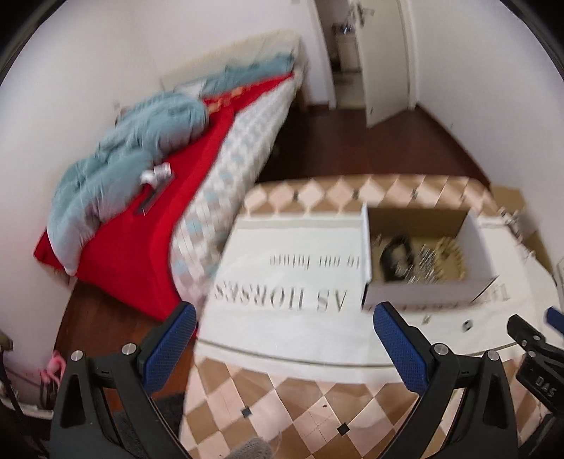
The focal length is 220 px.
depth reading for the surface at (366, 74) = 115.2 centimetres.
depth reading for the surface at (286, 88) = 112.3 centimetres.
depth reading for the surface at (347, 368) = 22.1 centimetres.
